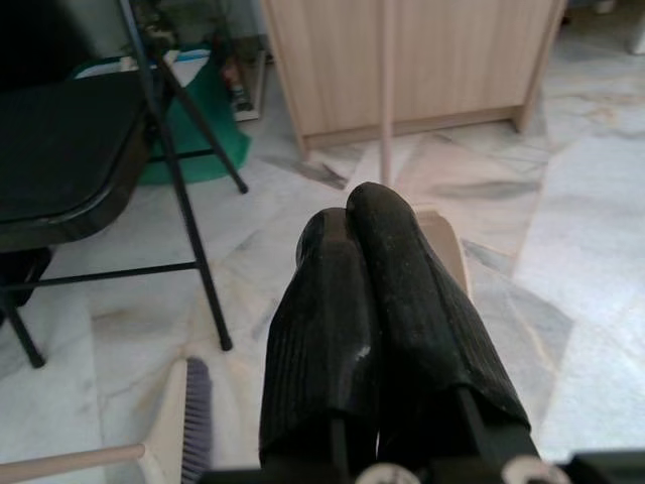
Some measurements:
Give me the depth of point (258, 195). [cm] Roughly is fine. 107 cm
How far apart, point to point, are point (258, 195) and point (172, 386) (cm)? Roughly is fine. 53 cm
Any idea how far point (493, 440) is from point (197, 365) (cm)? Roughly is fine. 80 cm
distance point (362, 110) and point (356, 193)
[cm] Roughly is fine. 97 cm
